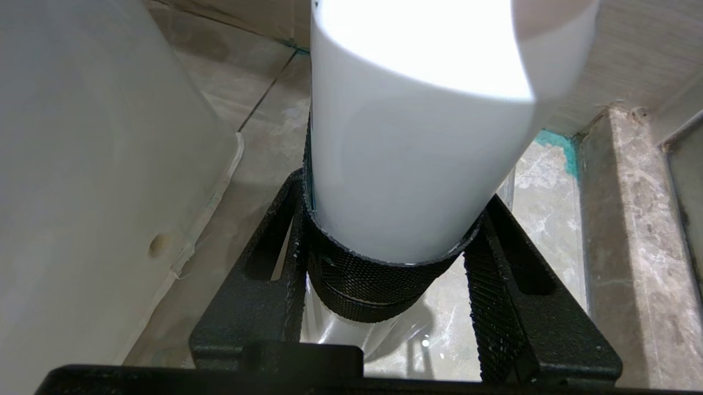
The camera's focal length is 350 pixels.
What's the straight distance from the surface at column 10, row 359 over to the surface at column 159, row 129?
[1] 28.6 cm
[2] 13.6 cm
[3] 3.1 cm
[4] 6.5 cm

[2]

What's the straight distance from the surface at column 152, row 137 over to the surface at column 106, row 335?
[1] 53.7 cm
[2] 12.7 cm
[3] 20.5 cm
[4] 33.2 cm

[2]

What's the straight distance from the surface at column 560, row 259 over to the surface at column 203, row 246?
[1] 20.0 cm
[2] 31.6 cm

[2]

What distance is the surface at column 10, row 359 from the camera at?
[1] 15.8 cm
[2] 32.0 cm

[1]

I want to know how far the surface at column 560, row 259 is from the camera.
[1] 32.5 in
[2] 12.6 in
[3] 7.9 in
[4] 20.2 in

[2]

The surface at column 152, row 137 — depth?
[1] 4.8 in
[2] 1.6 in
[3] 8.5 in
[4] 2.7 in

[3]

